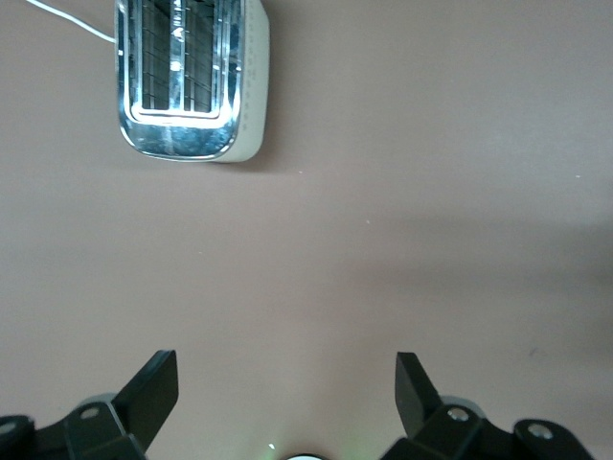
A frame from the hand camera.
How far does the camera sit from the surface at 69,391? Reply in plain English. Close to 28.2 inches.
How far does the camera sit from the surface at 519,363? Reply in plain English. Close to 25.6 inches.
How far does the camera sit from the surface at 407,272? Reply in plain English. Close to 25.0 inches.
